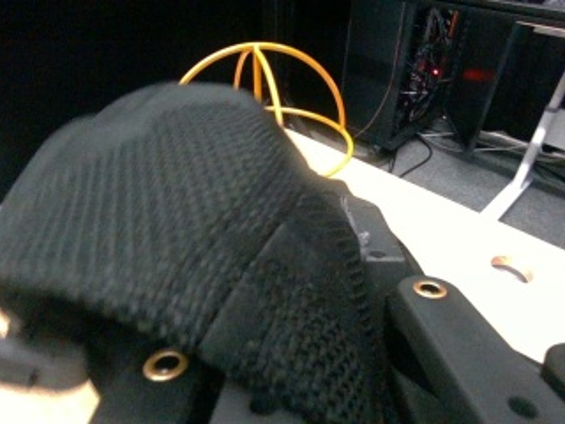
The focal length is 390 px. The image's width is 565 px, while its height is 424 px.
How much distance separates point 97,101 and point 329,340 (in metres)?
1.331

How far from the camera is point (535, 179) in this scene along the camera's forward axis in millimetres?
1726

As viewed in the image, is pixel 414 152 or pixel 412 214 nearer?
pixel 412 214

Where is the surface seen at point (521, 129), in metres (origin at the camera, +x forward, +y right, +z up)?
(1.889, 1.219, 0.418)

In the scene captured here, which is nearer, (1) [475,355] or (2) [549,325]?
(1) [475,355]

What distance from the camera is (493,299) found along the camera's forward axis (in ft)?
1.390

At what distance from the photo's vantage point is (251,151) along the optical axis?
7.7cm

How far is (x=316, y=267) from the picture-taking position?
0.069m

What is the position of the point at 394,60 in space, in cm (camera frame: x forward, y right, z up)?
(148.0, 44.0, 59.1)

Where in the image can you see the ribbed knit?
[191, 265]

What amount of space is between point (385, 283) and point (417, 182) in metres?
1.757

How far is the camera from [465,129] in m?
1.782

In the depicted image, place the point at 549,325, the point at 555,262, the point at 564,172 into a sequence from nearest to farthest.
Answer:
1. the point at 549,325
2. the point at 555,262
3. the point at 564,172

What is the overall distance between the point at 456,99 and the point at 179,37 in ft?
4.555

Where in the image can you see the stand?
(272, 85)

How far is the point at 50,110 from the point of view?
1116 millimetres

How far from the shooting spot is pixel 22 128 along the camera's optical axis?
108.0 cm

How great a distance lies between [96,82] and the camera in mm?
1172

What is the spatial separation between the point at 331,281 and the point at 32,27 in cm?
122.5
